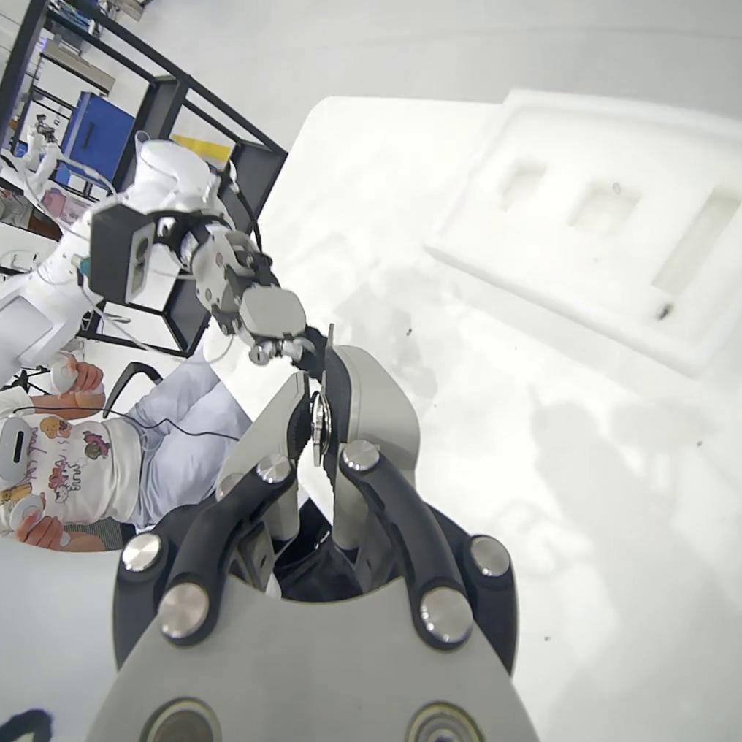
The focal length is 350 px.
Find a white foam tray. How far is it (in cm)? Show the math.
Pixel: (636, 220)
Edge pixels: (574, 319), (671, 108)
Apparent size = √((671 − 574)² + (319 − 108)²) = 232 px
Physical size ≈ 21.2 cm
Distance = focal length × physical size ÷ apparent size = 350 × 21.2 ÷ 232 = 32.0 cm
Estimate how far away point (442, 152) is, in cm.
48.4
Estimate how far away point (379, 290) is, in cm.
52.0
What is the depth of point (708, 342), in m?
0.252
